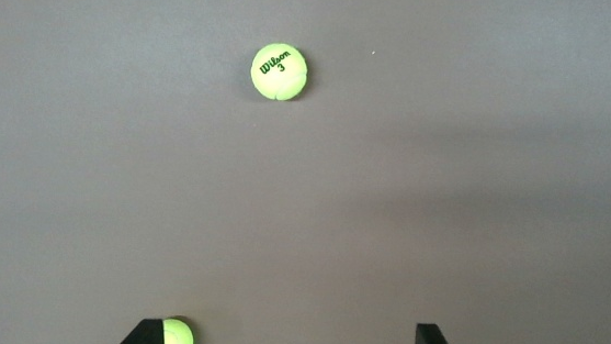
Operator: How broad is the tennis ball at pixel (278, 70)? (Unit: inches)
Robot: around 2.6 inches
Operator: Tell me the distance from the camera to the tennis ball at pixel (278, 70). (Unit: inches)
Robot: around 19.6 inches
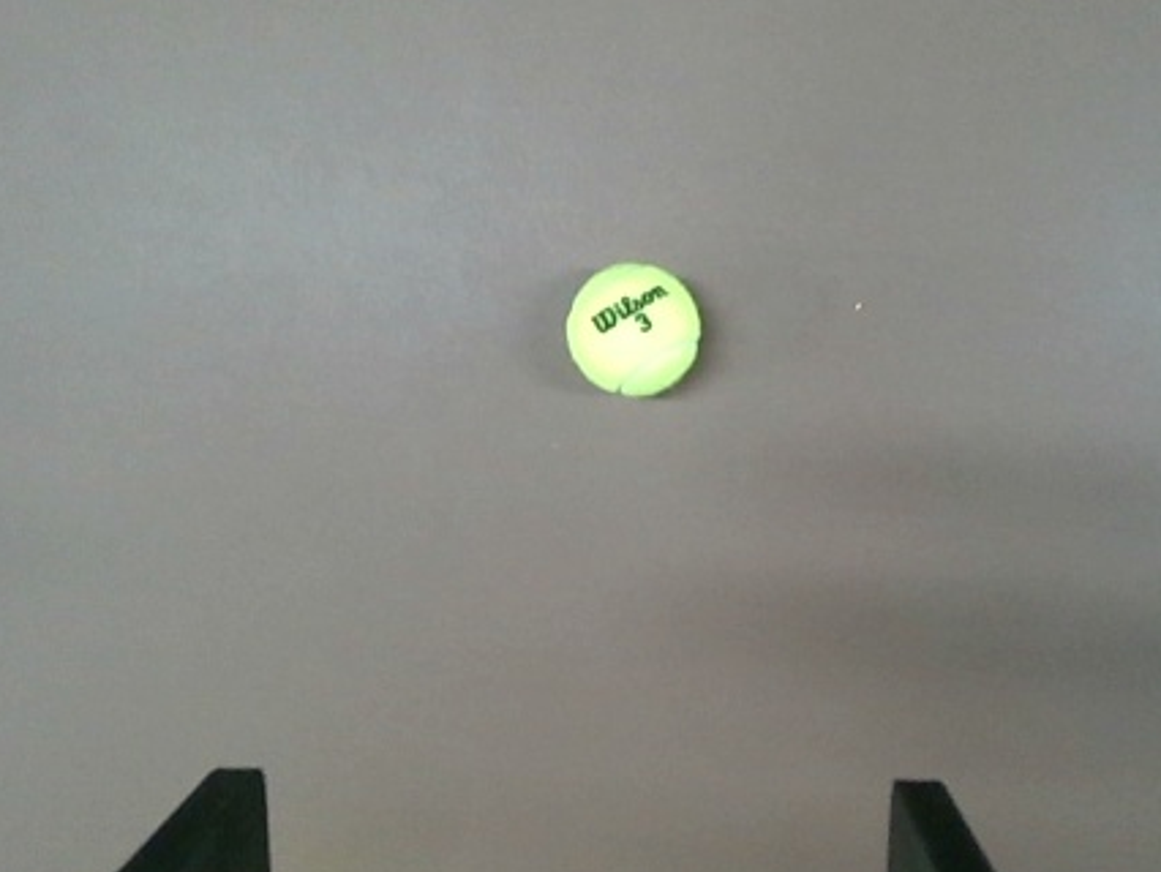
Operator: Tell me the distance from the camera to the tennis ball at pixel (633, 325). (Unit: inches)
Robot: around 20.6 inches
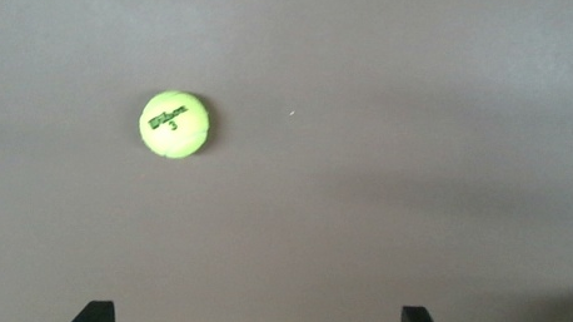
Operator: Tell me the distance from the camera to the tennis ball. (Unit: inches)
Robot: around 18.7 inches
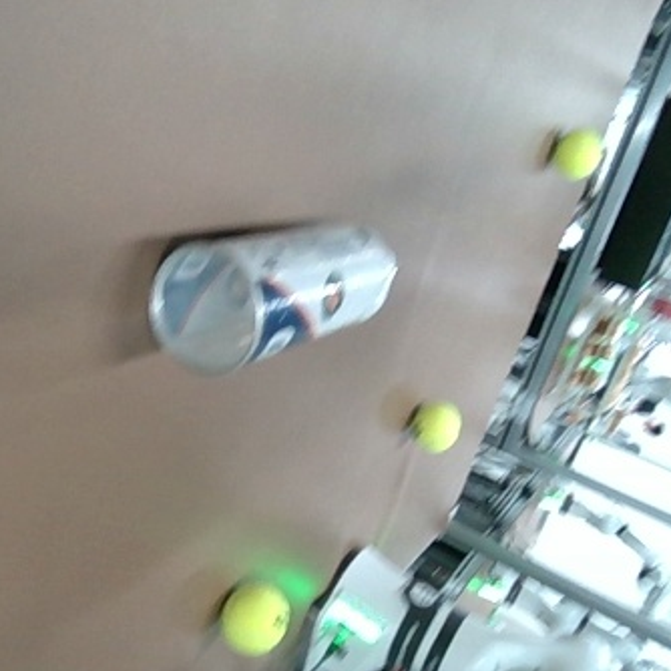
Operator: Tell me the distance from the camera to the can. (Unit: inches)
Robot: around 17.5 inches
